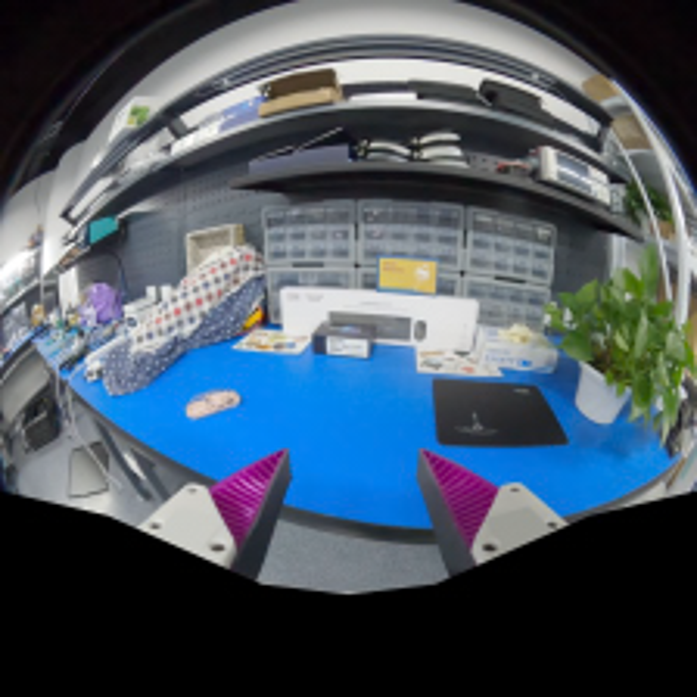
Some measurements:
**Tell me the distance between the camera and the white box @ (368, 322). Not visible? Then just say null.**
28.2 inches.

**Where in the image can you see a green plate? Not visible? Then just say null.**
null

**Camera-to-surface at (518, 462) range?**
12.9 inches.

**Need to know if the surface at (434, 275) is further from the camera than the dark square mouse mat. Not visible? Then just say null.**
Yep.

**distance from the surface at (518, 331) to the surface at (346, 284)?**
18.8 inches.

